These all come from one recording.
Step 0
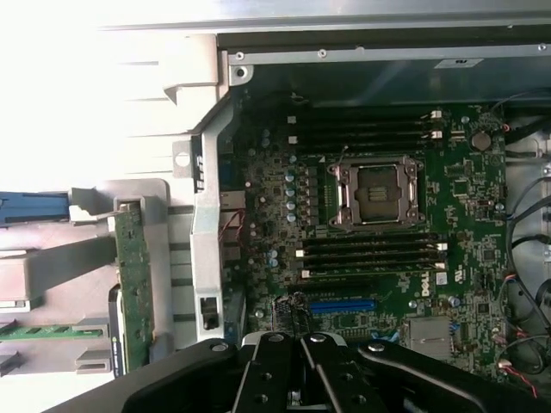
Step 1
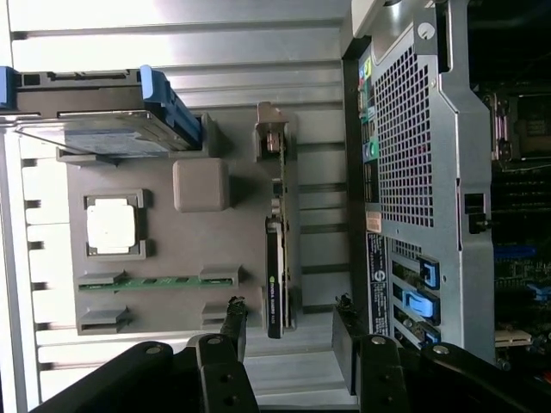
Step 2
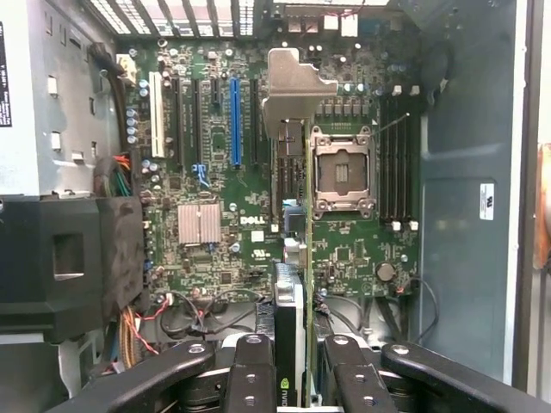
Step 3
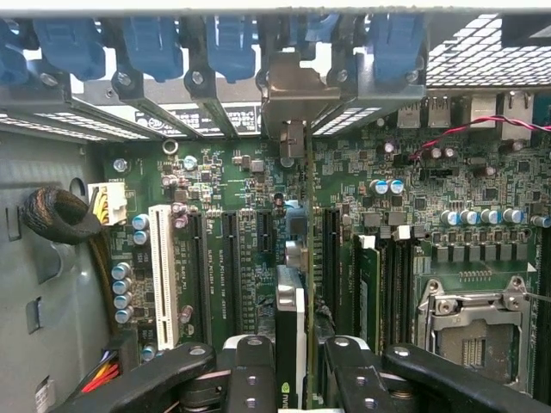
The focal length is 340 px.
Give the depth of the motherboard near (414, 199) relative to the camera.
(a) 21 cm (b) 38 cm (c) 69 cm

(a)

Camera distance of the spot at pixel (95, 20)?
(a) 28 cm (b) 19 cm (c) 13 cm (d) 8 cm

(d)

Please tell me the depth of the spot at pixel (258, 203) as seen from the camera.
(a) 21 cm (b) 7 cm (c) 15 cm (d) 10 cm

(a)

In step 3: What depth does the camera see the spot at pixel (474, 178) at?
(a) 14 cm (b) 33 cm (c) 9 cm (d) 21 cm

(d)

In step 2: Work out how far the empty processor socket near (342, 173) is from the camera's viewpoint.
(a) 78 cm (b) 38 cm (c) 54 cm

(b)

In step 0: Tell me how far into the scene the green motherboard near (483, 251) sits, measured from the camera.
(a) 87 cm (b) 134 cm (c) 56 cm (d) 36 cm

(d)

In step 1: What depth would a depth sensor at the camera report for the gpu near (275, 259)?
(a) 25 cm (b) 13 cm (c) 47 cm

(a)

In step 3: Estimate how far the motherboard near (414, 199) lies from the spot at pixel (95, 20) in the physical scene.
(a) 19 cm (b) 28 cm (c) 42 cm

(a)

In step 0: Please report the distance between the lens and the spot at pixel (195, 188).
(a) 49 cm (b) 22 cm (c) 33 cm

(b)

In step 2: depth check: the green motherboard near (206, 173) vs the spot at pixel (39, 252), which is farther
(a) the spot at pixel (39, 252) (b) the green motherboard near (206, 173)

(b)

